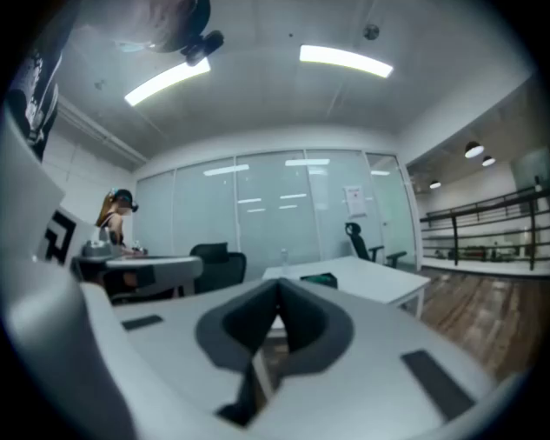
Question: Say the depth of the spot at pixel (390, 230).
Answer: 168 cm

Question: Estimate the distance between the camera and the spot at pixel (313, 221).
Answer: 171 cm

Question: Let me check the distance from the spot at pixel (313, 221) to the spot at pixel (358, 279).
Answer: 106 cm

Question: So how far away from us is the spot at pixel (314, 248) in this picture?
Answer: 167 cm

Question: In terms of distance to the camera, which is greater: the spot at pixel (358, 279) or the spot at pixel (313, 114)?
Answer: the spot at pixel (313, 114)

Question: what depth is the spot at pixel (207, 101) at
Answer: 173 cm

